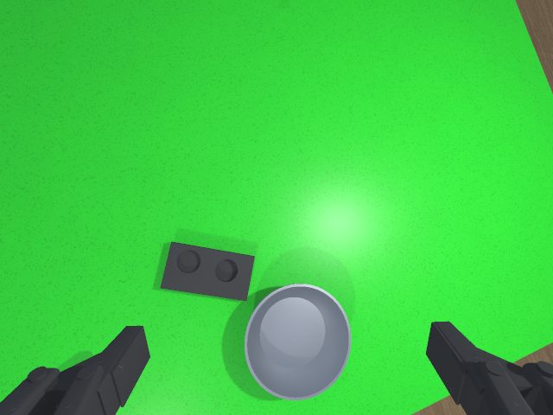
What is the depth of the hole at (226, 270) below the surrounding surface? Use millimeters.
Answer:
approx. 8 mm
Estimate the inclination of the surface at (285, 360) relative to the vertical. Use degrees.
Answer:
approx. 90 degrees
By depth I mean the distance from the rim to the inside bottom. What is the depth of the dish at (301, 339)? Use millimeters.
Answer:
approx. 28 mm
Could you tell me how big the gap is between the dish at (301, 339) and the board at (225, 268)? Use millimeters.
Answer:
approx. 14 mm
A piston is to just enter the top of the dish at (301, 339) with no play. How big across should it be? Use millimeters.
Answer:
approx. 108 mm
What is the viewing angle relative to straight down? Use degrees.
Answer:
approx. 13 degrees
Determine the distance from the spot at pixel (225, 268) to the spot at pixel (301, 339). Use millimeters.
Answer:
approx. 117 mm
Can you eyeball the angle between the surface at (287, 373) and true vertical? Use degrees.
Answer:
approx. 43 degrees
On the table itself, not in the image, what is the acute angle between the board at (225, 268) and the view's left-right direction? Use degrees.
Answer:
approx. 10 degrees
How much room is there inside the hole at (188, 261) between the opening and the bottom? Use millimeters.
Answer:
approx. 6 mm
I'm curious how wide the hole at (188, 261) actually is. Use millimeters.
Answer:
approx. 24 mm
